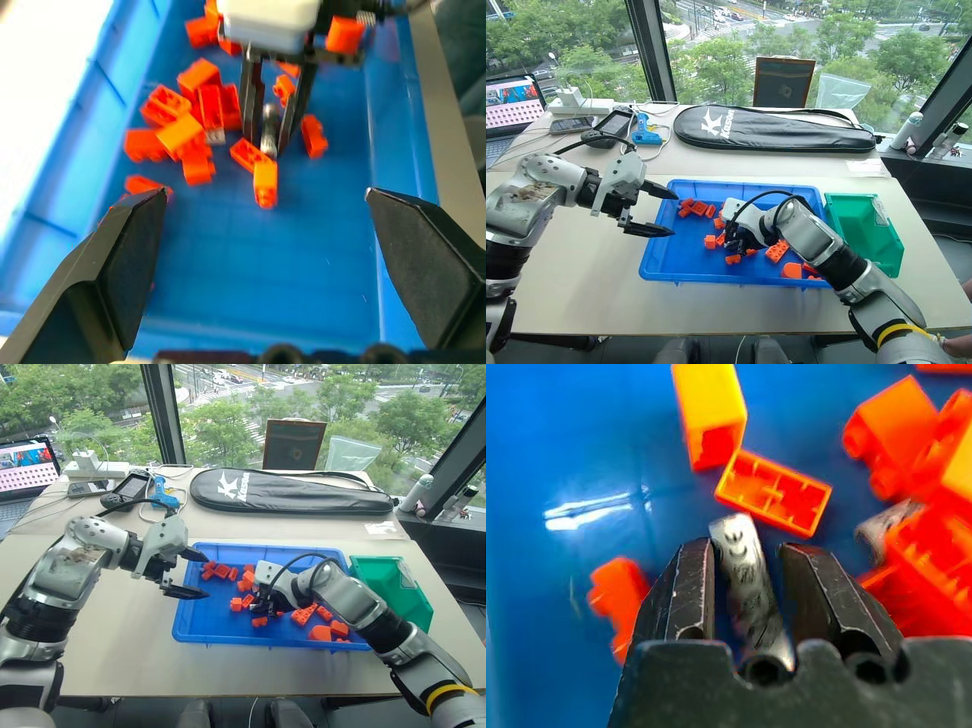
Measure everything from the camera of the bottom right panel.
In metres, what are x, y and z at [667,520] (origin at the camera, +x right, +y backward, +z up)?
(-0.019, -0.109, 0.008)

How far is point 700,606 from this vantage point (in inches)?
2.80

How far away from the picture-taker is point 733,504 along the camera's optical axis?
0.10 metres

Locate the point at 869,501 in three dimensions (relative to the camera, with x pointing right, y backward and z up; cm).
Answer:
(4.5, -11.1, 1.4)

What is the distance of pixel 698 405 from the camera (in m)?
0.09

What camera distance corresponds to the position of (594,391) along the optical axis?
0.12 m

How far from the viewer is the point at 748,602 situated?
0.10 meters

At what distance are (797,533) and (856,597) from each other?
34mm

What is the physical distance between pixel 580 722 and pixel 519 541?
56 mm

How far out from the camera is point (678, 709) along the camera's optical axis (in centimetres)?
5.1

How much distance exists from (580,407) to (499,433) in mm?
28

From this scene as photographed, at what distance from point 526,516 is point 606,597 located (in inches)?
1.58

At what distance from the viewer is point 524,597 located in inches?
3.96

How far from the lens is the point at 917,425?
0.10 m

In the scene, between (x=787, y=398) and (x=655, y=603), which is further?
(x=787, y=398)

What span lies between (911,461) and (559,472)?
0.348 feet

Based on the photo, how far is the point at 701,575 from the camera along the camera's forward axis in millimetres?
87

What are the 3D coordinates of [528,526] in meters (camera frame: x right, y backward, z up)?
(-0.062, -0.106, 0.006)

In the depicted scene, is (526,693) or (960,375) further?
(960,375)

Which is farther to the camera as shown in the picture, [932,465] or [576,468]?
[576,468]

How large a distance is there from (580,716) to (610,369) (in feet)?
0.36
